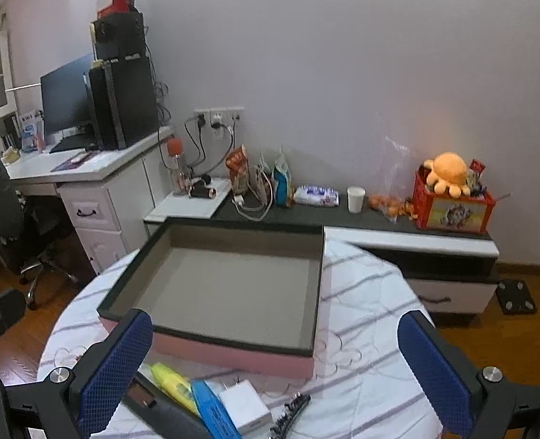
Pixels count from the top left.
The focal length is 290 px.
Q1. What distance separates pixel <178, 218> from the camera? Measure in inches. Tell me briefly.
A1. In camera coordinates, pixel <178, 218> has a depth of 20.1 in.

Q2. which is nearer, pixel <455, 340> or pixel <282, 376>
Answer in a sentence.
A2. Of pixel <455, 340> and pixel <282, 376>, the camera is closer to pixel <282, 376>.

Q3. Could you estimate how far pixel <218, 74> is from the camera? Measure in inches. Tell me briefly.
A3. The distance from the camera to pixel <218, 74> is 46.0 in.

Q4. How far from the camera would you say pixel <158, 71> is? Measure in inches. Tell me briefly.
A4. The distance from the camera to pixel <158, 71> is 47.7 in.

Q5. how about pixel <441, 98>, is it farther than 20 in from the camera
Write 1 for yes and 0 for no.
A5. 1

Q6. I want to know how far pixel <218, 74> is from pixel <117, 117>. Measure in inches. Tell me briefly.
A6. Straight-line distance, pixel <218, 74> to pixel <117, 117>: 18.6 in.

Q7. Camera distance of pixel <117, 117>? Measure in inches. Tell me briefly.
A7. In camera coordinates, pixel <117, 117> has a depth of 39.4 in.

